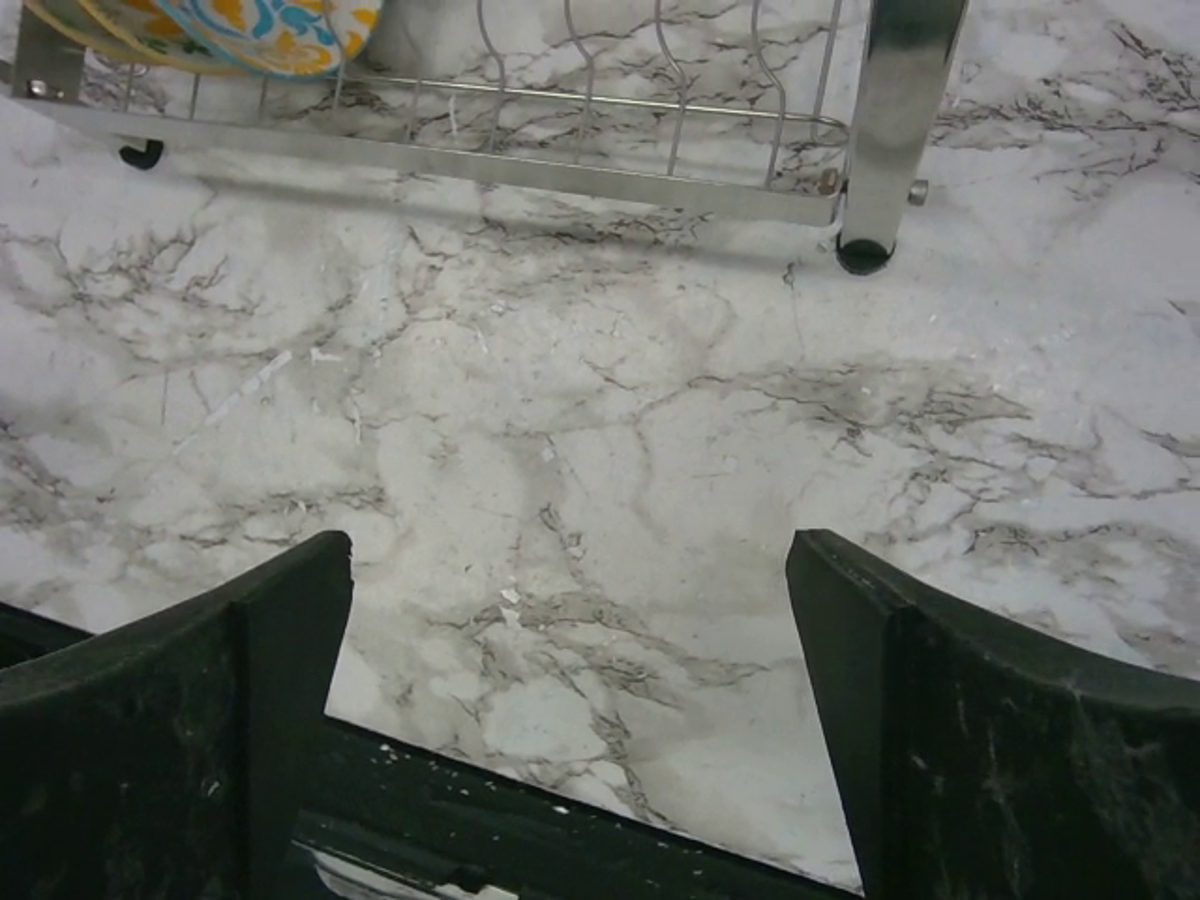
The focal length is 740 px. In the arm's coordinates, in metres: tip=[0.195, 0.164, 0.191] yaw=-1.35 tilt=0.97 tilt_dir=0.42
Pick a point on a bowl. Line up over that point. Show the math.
Bowl: pixel (282, 38)
Spot straight below the gripper: (696, 518)
Error right in the image: about -0.165 m
Error up in the image: about 0.207 m
Image right, in the arm's axes = (cos(yaw), sin(yaw)) = (cos(-1.35), sin(-1.35)) = (0.219, -0.976)
Image up, in the arm's axes = (-sin(yaw), cos(yaw)) = (0.976, 0.219)
Move = error right * image right + error up * image up = -0.165 * (0.219, -0.976) + 0.207 * (0.976, 0.219) = (0.166, 0.206) m
Goal = tip + move = (0.195, 0.164) + (0.166, 0.206) = (0.361, 0.370) m
Length of the move = sqrt(0.166^2 + 0.206^2) = 0.265 m
Lined up to begin with (within 0.02 m)? 0.265 >= 0.02, so no
